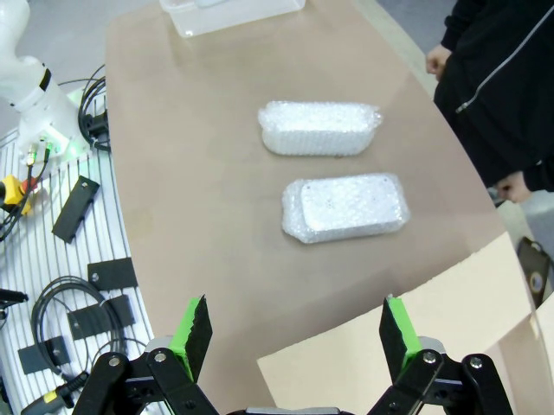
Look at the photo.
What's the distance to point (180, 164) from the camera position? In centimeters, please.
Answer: 48.4 cm
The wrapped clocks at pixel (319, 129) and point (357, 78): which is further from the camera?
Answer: point (357, 78)
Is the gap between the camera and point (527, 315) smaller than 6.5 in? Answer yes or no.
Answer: no
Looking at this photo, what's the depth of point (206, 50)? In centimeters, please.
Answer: 56.8 cm
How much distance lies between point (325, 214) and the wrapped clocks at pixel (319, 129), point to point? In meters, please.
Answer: 0.120 m
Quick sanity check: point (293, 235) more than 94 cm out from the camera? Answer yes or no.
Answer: no
